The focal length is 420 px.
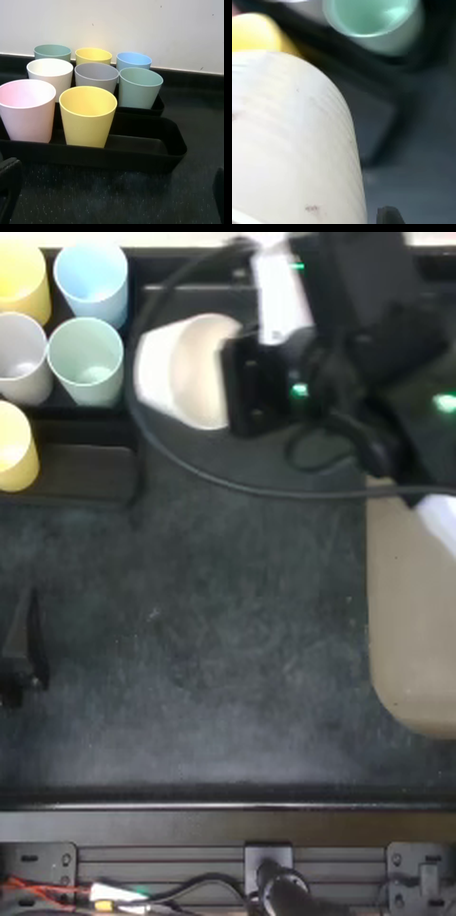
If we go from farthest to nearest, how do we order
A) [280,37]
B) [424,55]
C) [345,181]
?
1. [424,55]
2. [280,37]
3. [345,181]

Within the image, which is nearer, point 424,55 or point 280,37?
point 280,37

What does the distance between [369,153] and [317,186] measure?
31.2 centimetres

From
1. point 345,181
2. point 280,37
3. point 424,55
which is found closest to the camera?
point 345,181

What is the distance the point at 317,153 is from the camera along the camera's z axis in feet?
0.30

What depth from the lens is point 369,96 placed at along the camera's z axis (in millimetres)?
401

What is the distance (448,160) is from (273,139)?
30.1 cm

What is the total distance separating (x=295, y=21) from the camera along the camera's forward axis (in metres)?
0.40

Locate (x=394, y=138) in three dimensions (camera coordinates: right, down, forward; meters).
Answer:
(0.048, 0.024, 0.385)

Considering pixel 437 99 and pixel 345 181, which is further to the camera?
pixel 437 99

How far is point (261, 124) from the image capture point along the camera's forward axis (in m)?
0.09

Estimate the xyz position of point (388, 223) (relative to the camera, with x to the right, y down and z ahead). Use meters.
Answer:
(0.009, 0.023, 0.088)

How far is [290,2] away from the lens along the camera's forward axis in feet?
1.16

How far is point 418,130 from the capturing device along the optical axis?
37.9 cm

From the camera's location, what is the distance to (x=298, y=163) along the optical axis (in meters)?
0.08

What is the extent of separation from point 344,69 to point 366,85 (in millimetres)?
30

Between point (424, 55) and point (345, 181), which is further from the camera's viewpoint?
point (424, 55)

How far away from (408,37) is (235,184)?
0.986 feet

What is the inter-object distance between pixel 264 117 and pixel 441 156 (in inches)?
11.66

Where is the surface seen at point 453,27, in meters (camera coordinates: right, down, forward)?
(0.105, -0.081, 0.385)

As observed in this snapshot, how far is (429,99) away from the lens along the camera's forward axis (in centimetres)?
38.0

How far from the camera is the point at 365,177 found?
38.8 cm

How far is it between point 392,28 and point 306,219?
0.27 metres
